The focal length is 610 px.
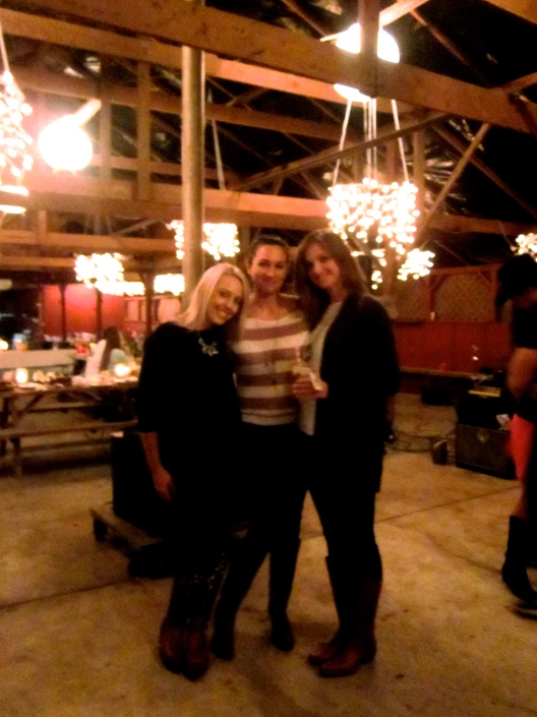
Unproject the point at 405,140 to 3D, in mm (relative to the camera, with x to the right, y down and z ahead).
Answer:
(1843, -2935, 8243)

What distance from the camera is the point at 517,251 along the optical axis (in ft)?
30.6

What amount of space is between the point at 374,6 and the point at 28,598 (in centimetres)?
369

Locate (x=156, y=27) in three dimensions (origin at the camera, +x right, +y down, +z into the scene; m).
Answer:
(-0.48, -1.41, 2.59)

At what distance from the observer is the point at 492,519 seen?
4.44 meters

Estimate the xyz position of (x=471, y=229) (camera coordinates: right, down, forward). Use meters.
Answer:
(2.84, -1.81, 8.58)

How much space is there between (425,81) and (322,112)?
4.60m

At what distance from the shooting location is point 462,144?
25.3 feet

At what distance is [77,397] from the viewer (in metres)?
8.09

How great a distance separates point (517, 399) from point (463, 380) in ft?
28.2

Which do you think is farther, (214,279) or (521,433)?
(521,433)

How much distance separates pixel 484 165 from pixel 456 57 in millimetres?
2010

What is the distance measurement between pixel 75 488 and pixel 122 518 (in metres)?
1.68

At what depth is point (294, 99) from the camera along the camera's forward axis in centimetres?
771

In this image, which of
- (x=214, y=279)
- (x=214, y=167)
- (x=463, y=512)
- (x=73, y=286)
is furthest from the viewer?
(x=73, y=286)

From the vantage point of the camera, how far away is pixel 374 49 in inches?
129

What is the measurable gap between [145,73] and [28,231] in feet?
16.8

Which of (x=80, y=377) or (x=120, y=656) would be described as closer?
(x=120, y=656)

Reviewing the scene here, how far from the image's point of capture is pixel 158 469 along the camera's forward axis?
96.2 inches

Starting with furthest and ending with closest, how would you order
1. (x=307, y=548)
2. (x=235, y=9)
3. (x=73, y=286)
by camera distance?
(x=73, y=286) > (x=235, y=9) > (x=307, y=548)

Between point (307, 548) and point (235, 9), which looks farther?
point (235, 9)

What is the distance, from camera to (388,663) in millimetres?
2545

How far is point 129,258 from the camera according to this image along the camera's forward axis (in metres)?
13.5
